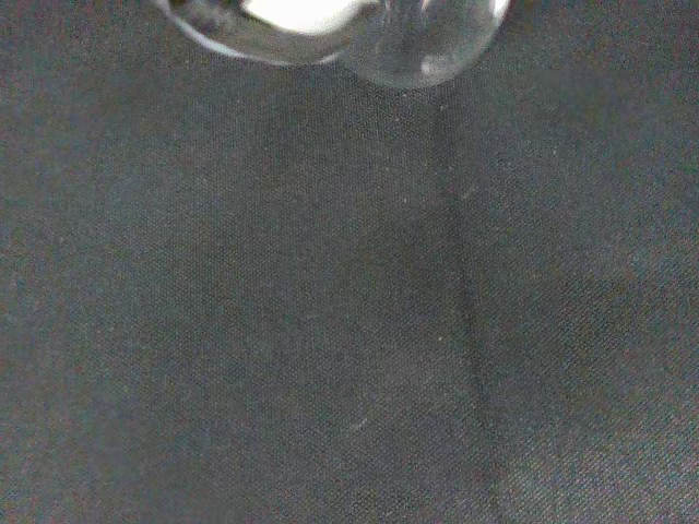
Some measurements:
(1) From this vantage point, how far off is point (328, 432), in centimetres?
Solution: 16 cm
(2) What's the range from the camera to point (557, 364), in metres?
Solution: 0.16 m
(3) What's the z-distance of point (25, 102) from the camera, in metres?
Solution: 0.18 m
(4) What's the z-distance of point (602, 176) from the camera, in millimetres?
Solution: 167 mm
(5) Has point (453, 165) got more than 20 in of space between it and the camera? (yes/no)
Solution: no
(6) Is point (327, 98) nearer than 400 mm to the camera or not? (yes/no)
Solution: yes
